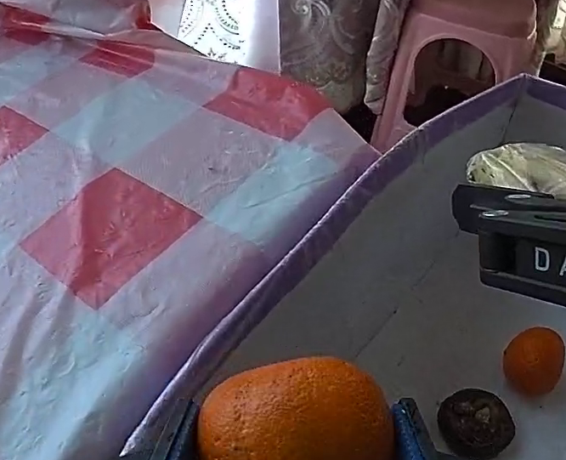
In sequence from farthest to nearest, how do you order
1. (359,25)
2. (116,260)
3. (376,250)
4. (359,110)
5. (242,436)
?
1. (359,110)
2. (359,25)
3. (376,250)
4. (116,260)
5. (242,436)

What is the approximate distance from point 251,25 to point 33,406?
112.7 centimetres

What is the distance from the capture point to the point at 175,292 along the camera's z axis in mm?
178

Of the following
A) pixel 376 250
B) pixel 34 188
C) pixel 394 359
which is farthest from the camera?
pixel 394 359

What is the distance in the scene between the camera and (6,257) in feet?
0.63

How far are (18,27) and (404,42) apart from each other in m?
0.92

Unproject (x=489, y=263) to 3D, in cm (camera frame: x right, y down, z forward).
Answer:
(5.5, 0.8, 13.2)

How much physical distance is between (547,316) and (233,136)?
22.3 cm

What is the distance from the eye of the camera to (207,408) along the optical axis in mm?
106

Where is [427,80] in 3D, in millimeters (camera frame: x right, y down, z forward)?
(412, -440, 1441)

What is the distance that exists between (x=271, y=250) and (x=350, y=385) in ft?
0.30

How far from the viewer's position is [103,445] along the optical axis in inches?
5.61

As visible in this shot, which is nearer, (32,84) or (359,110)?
(32,84)

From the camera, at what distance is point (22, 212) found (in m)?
0.21

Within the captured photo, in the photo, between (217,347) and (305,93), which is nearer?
(217,347)

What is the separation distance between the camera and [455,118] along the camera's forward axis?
0.836ft

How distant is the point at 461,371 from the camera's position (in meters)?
0.28

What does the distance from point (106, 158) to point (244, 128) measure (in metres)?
0.07

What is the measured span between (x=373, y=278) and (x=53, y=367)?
0.524 ft

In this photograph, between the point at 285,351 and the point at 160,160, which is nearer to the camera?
the point at 285,351

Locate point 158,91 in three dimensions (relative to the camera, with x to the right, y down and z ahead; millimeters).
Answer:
(-67, -76, 272)

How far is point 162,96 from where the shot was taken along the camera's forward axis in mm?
268

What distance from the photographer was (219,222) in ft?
0.66
